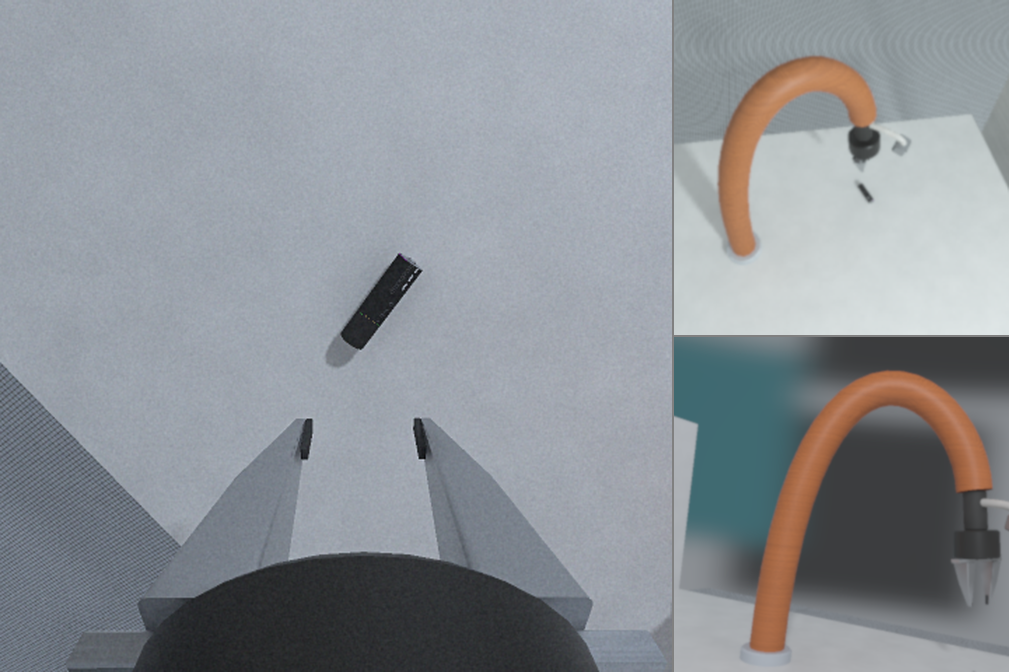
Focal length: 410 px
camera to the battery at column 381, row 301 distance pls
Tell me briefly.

Roughly 25.1 cm.

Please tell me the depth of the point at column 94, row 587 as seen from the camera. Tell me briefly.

Its depth is about 172.6 cm.

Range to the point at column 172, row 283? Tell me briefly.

Somewhere near 28.7 cm.

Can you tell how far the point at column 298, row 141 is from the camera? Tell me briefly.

Estimated at 24.6 cm.

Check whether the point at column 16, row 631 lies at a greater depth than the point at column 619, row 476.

Yes

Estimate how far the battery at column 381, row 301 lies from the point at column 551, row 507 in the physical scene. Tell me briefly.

Approximately 21.0 cm.

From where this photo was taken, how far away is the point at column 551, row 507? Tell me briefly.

It's roughly 30.2 cm from the lens.

